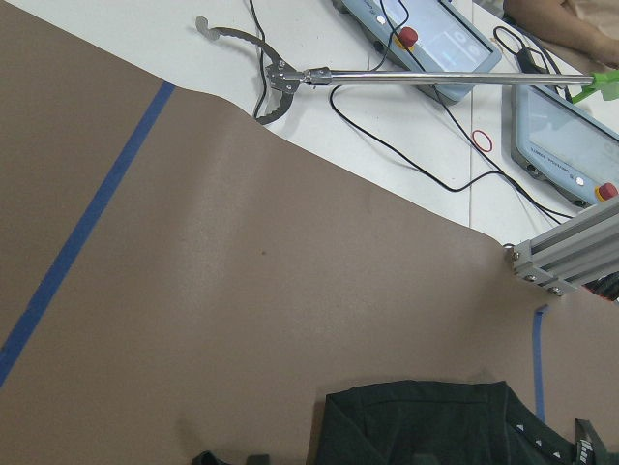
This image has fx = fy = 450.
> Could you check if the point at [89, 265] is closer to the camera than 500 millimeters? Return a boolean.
True
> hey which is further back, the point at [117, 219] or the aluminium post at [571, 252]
The aluminium post at [571, 252].
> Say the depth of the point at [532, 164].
About 726 millimeters.
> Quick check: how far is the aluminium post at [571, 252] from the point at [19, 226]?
About 437 millimeters.
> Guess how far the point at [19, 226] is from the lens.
About 279 millimeters.
